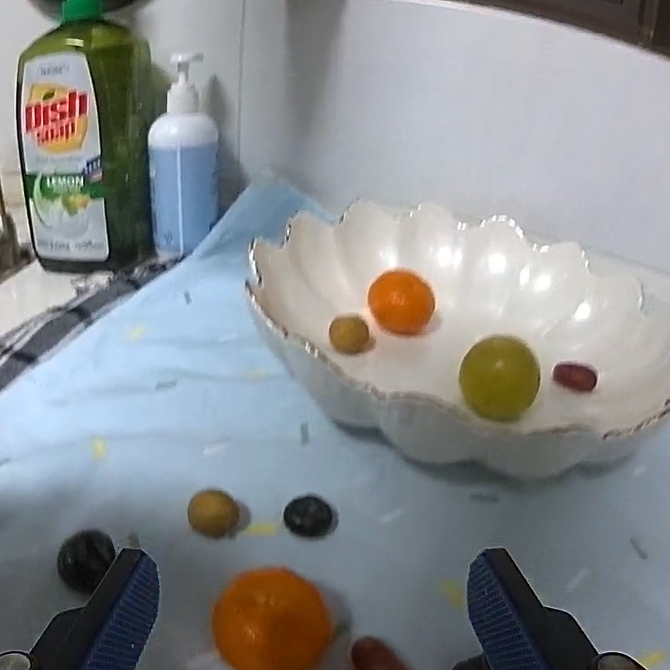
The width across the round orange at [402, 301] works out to 48 mm.
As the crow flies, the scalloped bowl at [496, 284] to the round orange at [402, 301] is 106 mm.
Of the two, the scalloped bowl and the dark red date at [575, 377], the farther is the scalloped bowl.
